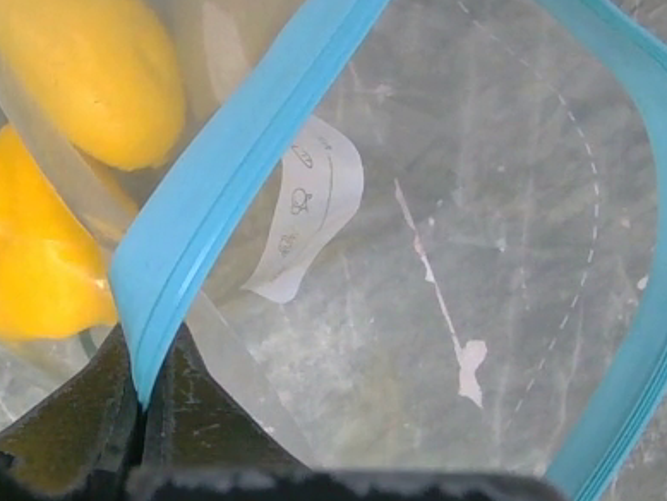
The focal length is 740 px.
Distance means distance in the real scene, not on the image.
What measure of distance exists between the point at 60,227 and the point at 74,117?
0.137ft

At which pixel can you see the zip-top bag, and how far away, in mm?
[511,112], 330 mm

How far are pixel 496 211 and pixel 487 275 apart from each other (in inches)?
1.13

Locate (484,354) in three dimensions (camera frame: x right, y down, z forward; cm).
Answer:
(6.6, 4.7, 35.6)

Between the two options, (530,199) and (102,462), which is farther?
(530,199)

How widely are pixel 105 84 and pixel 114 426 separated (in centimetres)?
20.7

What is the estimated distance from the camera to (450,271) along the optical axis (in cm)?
34.5

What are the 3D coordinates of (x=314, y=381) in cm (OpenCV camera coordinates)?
(-1.0, 6.1, 35.3)

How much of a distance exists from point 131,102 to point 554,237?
0.629 feet

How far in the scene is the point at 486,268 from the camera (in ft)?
1.135

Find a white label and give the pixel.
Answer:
(304, 203)

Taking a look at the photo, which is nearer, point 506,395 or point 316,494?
point 316,494

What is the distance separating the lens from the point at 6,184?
25.8 centimetres

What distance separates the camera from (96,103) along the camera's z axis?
264 millimetres

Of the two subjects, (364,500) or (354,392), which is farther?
(354,392)

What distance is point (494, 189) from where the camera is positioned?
0.338 m

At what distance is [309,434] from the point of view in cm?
35.9

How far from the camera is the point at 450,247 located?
1.123 feet

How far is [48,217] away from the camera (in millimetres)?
258
